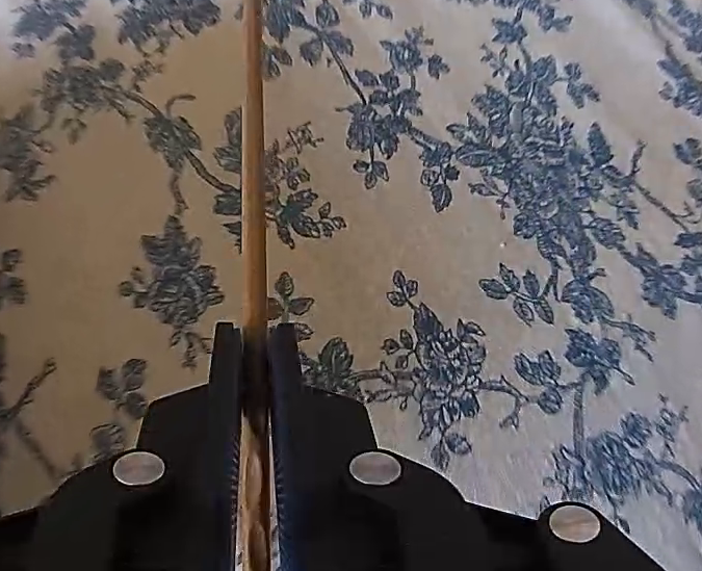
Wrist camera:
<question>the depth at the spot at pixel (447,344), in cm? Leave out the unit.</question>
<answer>19.9</answer>
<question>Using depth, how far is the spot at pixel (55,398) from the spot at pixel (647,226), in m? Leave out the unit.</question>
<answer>0.213</answer>
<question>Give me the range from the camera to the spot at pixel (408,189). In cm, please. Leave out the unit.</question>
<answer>22.1</answer>
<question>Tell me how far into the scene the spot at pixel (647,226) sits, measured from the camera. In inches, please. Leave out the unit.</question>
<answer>8.7</answer>
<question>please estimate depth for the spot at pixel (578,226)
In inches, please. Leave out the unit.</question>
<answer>8.6</answer>
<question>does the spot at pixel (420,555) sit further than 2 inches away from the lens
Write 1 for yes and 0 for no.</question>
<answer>1</answer>
